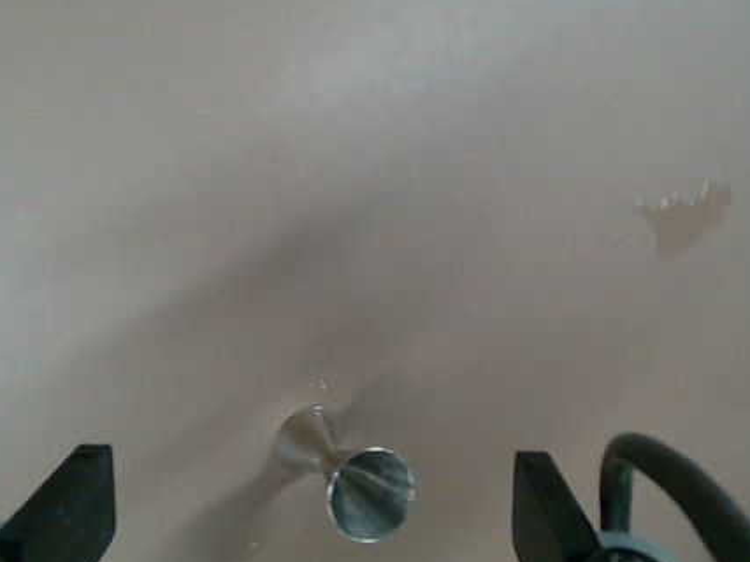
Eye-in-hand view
Laterally, the metal hourglass-shaped jigger seen at [369, 482] lies away from the gripper tips by 1.7 centimeters right.
From the lens, the metal hourglass-shaped jigger seen at [369, 482] is about 36.9 centimeters away.
